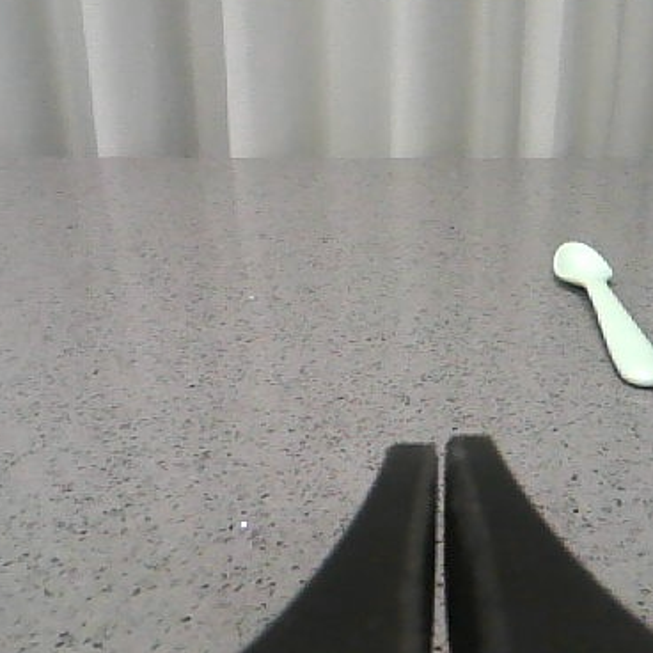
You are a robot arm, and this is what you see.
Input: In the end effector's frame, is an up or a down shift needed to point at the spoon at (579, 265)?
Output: down
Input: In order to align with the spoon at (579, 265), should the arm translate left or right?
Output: right
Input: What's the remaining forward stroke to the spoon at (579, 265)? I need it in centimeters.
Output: 37.5 cm
